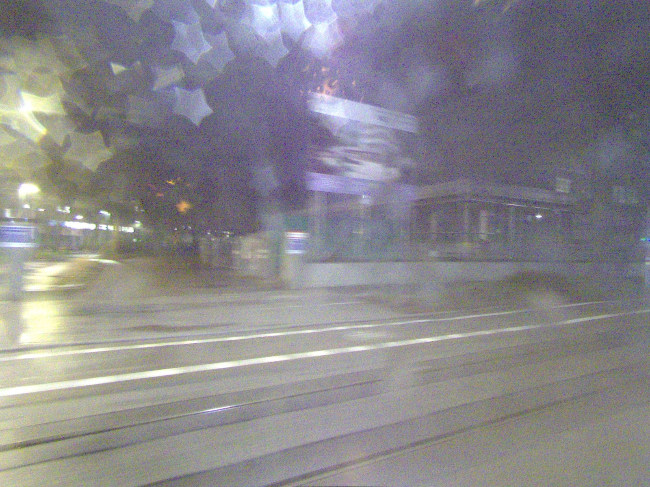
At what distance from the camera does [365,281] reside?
15.1 m

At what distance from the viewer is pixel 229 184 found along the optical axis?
40.8m

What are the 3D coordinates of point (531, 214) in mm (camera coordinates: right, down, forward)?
(17948, -2474, 33853)

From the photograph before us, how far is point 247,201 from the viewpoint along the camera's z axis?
136 feet

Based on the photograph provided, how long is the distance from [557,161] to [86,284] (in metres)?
16.8

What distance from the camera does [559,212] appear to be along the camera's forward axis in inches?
1401

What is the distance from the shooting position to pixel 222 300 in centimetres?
1072

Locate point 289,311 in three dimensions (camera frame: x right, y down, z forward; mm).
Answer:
(-818, 1530, 9362)

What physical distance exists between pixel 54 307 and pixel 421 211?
32950 mm

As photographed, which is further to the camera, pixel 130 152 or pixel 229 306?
pixel 130 152

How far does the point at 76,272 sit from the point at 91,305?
6924 mm

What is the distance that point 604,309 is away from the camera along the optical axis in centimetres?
961

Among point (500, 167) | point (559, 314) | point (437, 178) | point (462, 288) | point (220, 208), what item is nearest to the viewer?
point (559, 314)

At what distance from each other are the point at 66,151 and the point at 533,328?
2032 cm

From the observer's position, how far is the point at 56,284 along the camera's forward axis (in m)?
11.4

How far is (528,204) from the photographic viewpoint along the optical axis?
1094 inches

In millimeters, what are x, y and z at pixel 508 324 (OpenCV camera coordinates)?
(3731, 1584, 7915)

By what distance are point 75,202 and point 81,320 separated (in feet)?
101

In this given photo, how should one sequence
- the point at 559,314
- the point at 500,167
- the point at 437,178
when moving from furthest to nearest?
the point at 437,178, the point at 500,167, the point at 559,314

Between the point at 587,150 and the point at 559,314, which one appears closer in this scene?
the point at 559,314

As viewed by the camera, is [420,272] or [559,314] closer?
[559,314]

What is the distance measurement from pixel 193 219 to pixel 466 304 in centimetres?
6373

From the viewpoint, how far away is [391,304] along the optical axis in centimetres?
1071
